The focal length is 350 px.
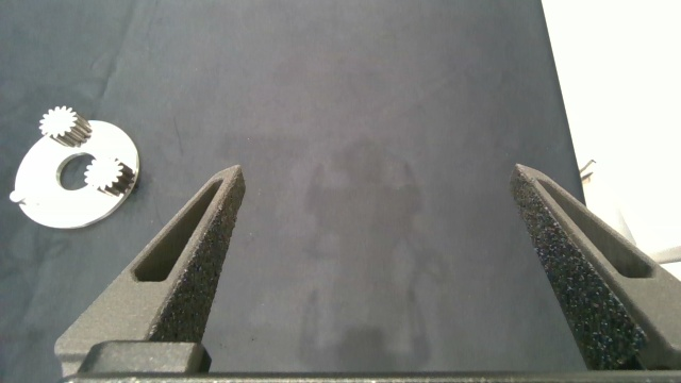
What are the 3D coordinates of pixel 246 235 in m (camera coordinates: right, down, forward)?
(-0.113, 0.050, 0.395)

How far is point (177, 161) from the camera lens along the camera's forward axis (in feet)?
1.400

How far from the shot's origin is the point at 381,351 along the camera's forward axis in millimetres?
354

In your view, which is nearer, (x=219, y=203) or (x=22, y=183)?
(x=219, y=203)

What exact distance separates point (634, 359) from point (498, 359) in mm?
328

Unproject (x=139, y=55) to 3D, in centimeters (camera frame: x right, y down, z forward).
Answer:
(-29.0, -19.2, 48.3)

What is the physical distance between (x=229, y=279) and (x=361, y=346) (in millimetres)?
159

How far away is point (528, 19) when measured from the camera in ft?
1.646

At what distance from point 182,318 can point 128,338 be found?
0.047ft

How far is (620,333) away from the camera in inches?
2.87

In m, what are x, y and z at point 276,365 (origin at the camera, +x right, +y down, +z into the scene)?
(-0.070, 0.176, 0.349)

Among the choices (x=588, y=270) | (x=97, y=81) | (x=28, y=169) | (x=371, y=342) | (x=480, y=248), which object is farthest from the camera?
(x=97, y=81)

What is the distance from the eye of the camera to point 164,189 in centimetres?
41.4

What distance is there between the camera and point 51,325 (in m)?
0.363

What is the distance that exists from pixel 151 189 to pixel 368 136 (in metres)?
0.272

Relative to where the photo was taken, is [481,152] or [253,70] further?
[253,70]

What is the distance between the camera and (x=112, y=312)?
0.228 ft

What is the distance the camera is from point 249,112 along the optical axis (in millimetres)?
450

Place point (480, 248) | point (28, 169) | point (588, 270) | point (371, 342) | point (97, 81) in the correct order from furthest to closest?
1. point (97, 81)
2. point (28, 169)
3. point (480, 248)
4. point (371, 342)
5. point (588, 270)

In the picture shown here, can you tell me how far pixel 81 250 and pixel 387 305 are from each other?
35.0cm

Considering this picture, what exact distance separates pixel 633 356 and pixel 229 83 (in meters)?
0.486

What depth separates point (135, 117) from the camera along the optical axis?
0.448 metres

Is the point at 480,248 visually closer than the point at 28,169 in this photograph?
Yes
